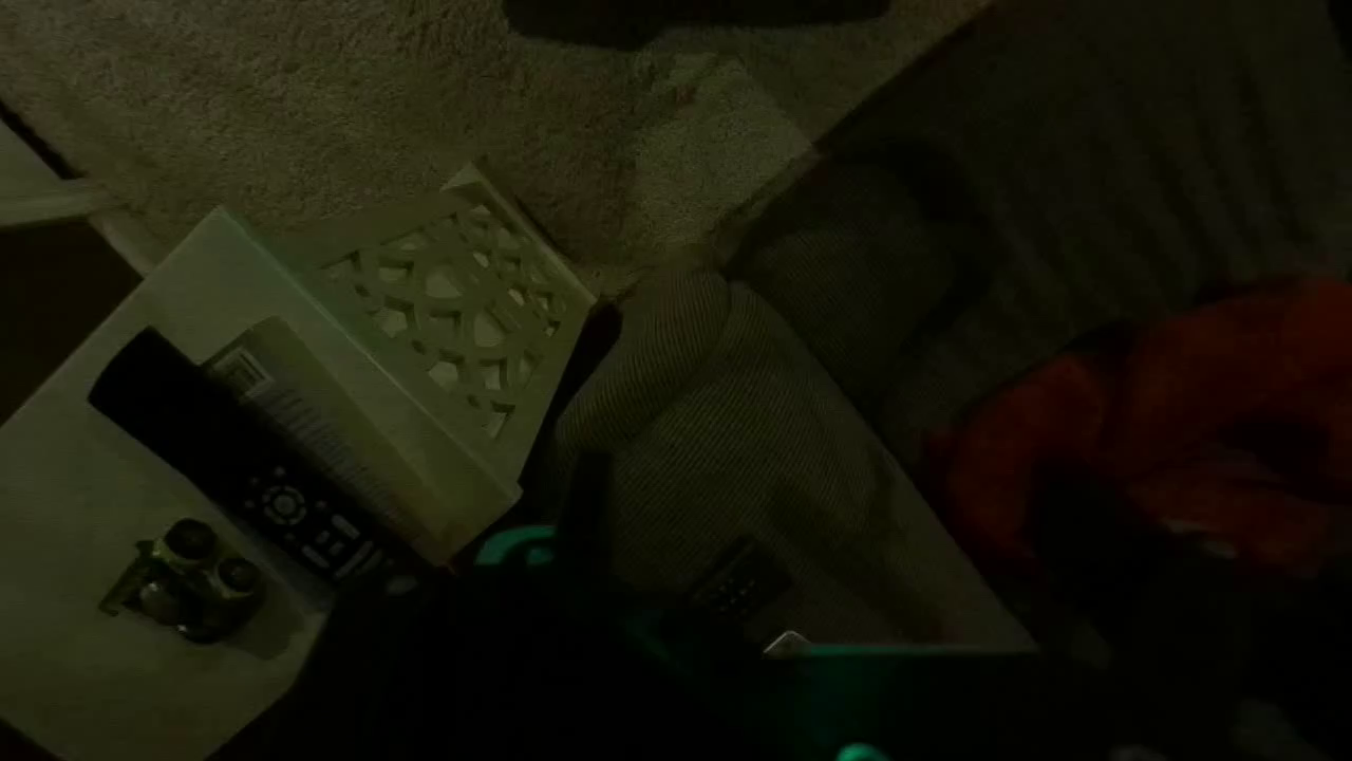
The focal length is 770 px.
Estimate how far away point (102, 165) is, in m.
1.19
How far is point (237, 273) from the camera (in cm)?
47.9
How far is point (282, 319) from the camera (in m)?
0.49
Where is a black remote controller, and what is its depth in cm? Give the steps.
Pixel: (156, 394)
Edge pixels: (228, 511), (285, 441)
Apparent size = sqrt((285 - 228)^2 + (511 - 441)^2) = 90 px
Actual size ≈ 5.6 cm
Distance from the camera = focal length * actual size / apparent size = 770 * 5.6 / 90 = 47.9 cm
